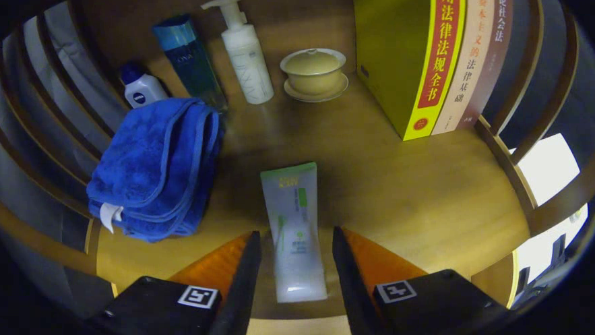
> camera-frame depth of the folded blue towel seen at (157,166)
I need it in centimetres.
about 16.8 cm
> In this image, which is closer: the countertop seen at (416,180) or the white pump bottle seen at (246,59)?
the countertop
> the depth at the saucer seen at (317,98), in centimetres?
about 26.9 cm
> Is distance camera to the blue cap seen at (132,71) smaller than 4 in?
no
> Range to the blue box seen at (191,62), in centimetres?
about 21.5 cm
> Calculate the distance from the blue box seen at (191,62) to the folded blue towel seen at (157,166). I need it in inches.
about 6.0 in
